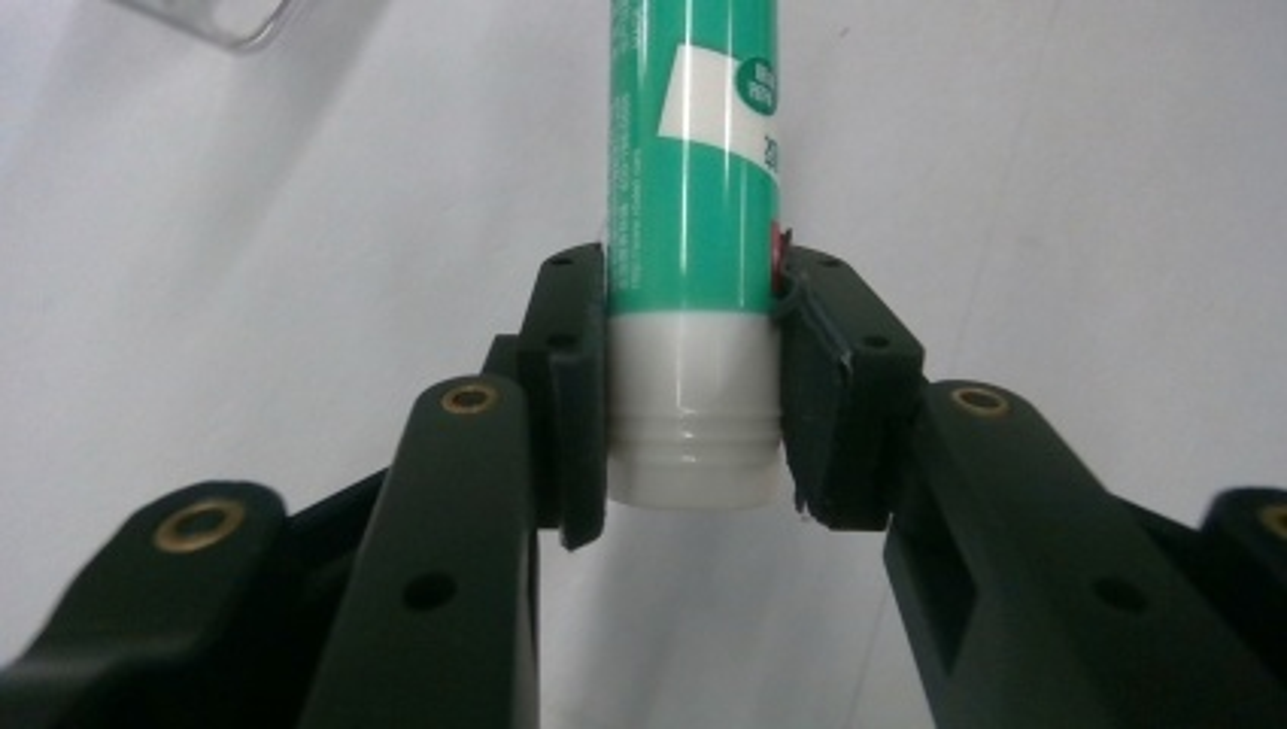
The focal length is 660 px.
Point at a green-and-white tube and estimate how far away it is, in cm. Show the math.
Location: (693, 47)
Edge pixels: (611, 254), (769, 252)
Size in the image = √((769 - 611)² + (254 - 252)²) = 158 px
True size ≈ 2.0 cm
Distance = focal length · true size / size in the image = 660 · 2.0 / 158 = 8.4 cm
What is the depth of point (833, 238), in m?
0.166
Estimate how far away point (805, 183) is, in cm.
17.0
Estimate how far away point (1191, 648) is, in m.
0.046
